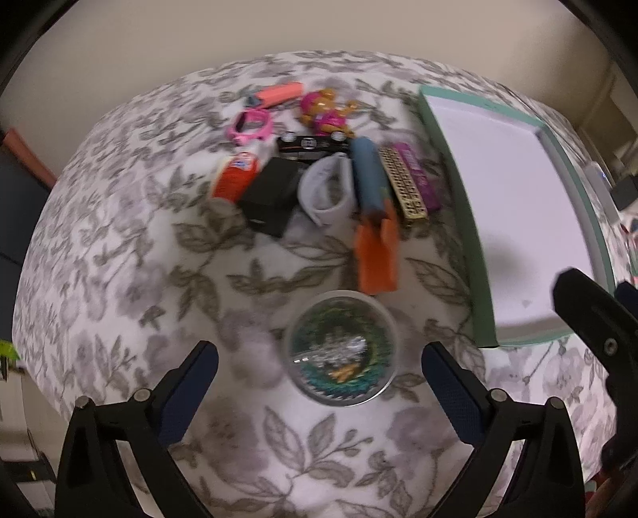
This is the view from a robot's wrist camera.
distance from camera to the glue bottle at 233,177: 7 inches
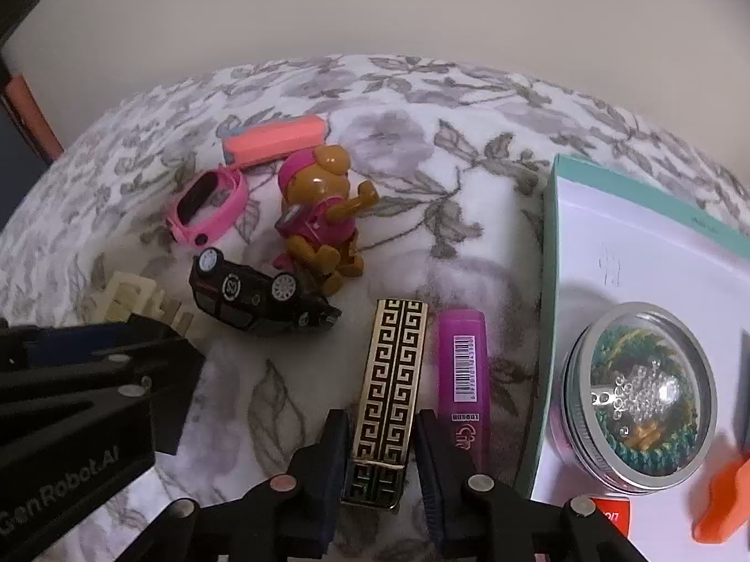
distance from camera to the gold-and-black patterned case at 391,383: 5 inches
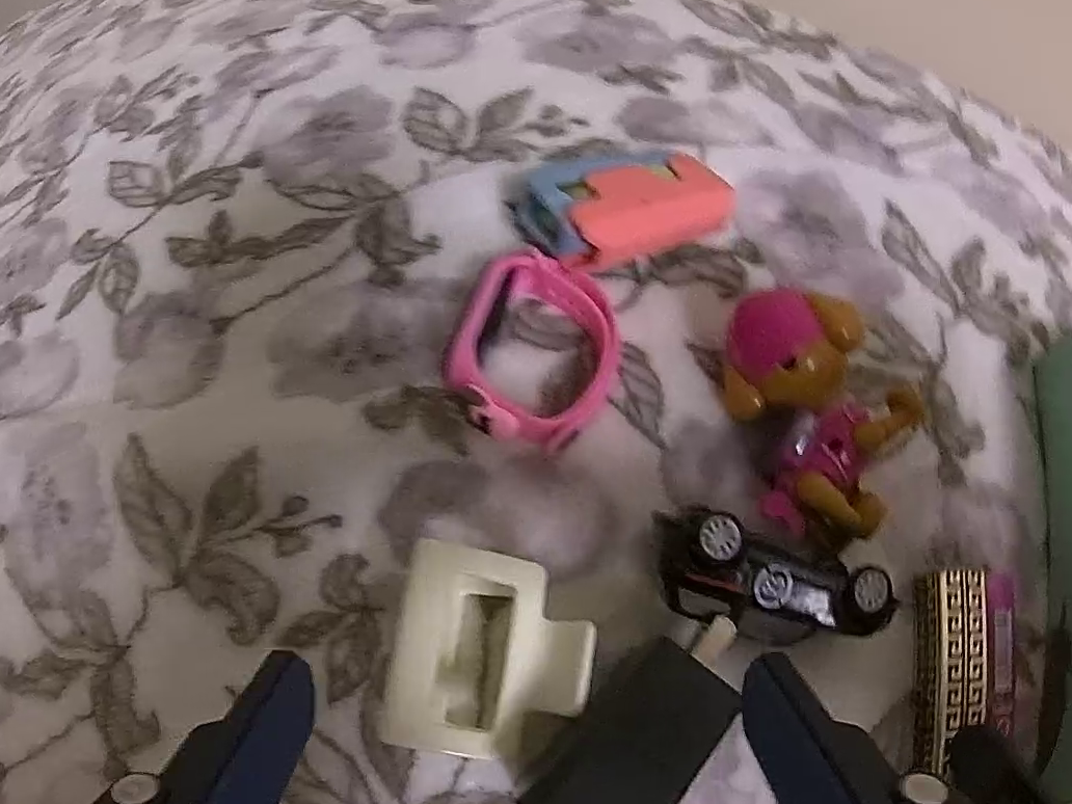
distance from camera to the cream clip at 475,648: 6 inches
